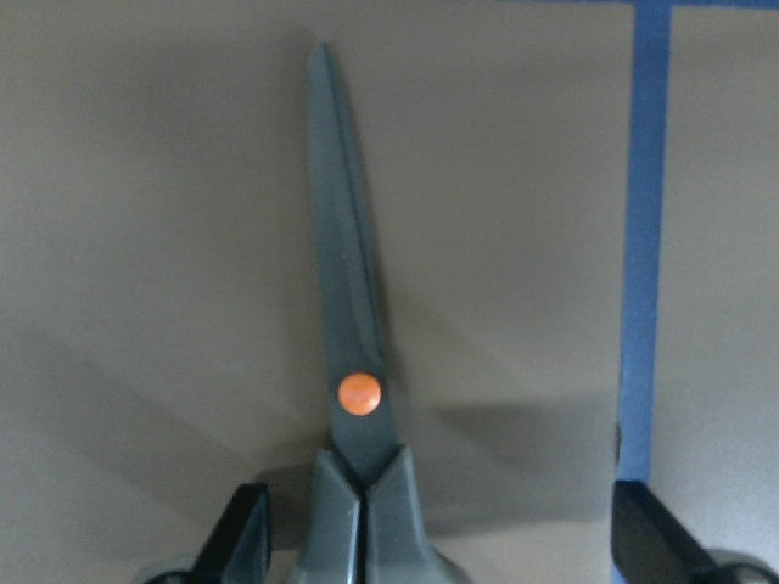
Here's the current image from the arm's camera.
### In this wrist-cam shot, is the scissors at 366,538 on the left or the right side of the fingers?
left

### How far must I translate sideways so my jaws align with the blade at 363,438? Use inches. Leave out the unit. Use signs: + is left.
0.8

